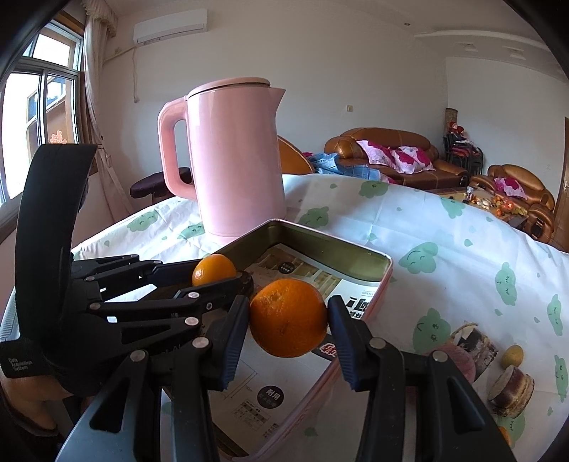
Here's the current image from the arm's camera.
### Could you tell me how far apart the point at (x=324, y=261) and the point at (x=152, y=320) really are? (Unit: centimeters)
My estimate is 19.1 centimetres.

### How far does the camera sit from the point at (x=266, y=128)? (Unit: centimeters)
Estimated at 25.6 centimetres.

### what is distance of the point at (x=324, y=261) to the camera
(Unit: centimeters)
Its depth is about 24.4 centimetres.

### Am I right that the point at (x=232, y=75) is closer to the camera than the point at (x=387, y=93), or not? Answer yes or no.
Yes

